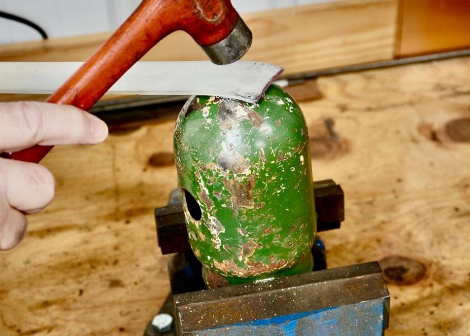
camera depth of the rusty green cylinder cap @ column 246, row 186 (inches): 21.2
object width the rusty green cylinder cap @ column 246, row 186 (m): 0.076
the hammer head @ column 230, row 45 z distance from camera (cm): 53.5
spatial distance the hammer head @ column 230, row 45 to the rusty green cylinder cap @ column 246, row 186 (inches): 3.3
